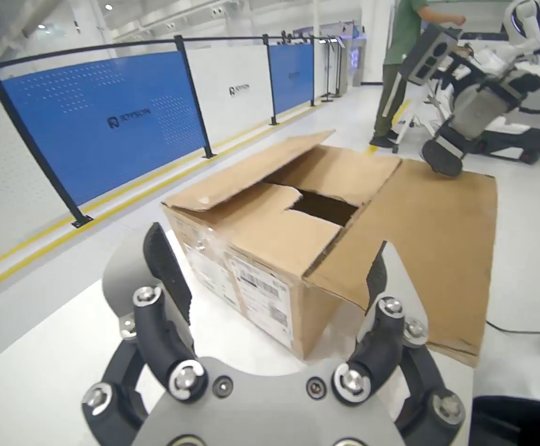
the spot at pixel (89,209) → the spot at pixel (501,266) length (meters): 2.82
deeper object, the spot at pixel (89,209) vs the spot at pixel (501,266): spot at pixel (89,209)
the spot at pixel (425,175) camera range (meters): 0.30
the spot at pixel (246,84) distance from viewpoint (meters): 2.79
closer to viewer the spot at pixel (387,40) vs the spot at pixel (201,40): spot at pixel (201,40)
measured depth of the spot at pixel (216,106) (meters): 2.54
